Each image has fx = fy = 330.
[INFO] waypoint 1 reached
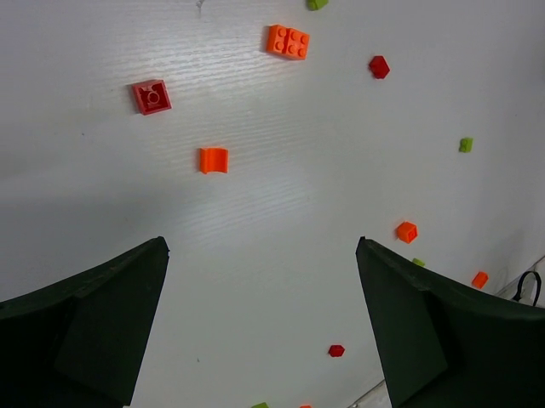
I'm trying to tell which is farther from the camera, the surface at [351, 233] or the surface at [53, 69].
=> the surface at [351, 233]
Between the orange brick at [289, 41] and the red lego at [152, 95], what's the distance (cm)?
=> roughly 9.3 centimetres
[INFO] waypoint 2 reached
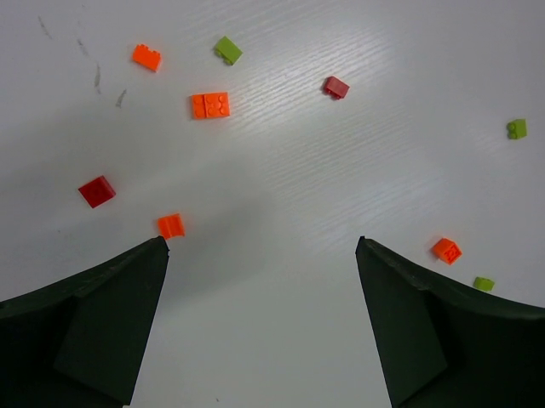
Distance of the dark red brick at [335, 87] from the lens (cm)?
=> roughly 24.5 centimetres
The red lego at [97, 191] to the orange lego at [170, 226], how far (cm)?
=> roughly 5.4 centimetres
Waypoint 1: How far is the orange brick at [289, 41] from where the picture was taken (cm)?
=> roughly 21.3 centimetres
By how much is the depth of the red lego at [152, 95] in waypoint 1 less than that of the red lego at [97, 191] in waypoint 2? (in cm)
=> 3.6 centimetres
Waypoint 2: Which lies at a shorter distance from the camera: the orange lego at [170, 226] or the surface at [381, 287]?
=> the surface at [381, 287]
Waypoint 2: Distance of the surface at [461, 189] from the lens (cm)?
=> roughly 29.9 centimetres
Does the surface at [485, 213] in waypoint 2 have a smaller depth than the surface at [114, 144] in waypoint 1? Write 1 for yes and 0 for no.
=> 0
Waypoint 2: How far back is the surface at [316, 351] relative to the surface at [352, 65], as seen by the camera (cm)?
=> roughly 5.6 centimetres
